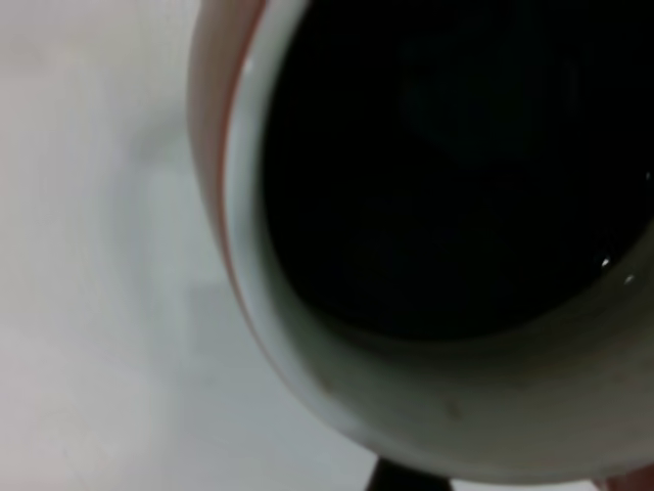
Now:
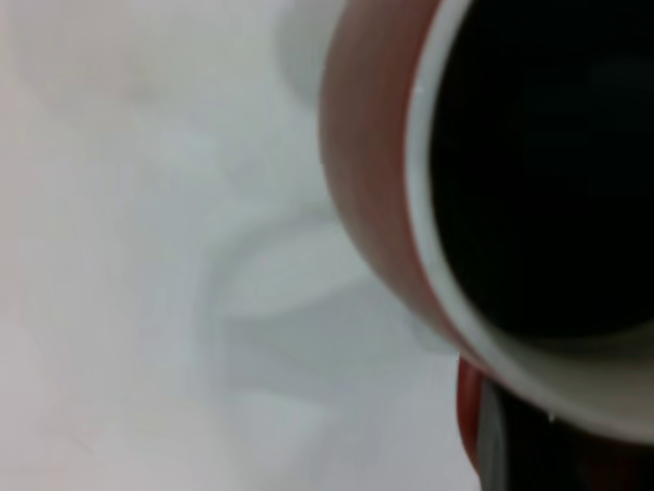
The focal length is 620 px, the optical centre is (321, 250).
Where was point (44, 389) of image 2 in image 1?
out of view
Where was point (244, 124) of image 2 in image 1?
out of view
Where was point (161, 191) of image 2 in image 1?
out of view
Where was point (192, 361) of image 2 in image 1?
[13, 145]
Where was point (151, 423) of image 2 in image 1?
out of view
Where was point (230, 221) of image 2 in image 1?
out of view
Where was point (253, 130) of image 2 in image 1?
out of view
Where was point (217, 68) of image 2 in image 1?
out of view
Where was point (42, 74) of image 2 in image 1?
out of view
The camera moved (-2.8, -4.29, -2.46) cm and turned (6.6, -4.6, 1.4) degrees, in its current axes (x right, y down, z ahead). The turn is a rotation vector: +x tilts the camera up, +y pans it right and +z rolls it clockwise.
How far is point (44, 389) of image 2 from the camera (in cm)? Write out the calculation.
Same point in image 1: out of view, so can't triangulate
Depth by eye ≈ 20.3 cm
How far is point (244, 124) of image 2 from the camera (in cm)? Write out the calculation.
Same point in image 1: out of view, so can't triangulate
Depth by eye ≈ 18.5 cm
